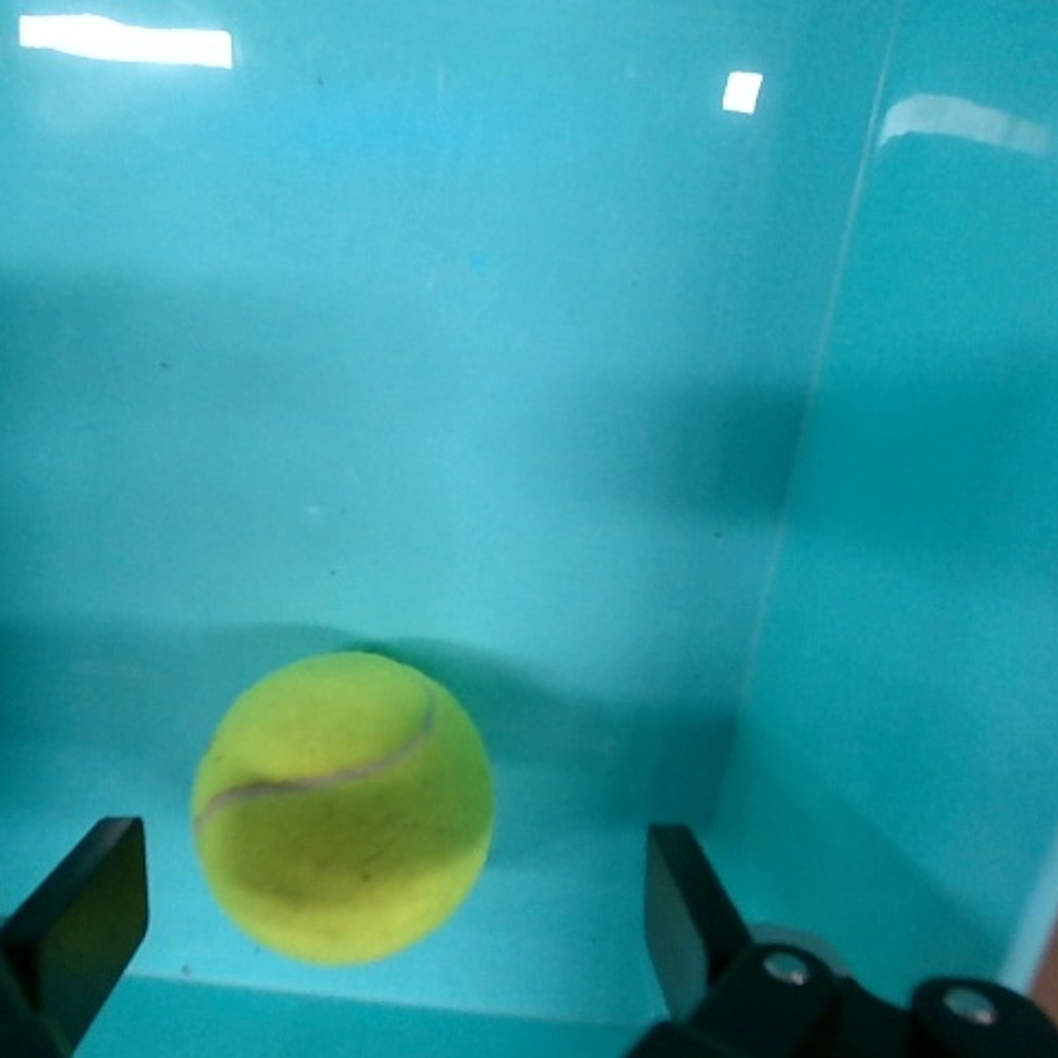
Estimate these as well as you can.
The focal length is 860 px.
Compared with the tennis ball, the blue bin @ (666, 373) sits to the right in the photo.
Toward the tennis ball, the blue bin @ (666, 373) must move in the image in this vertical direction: down.
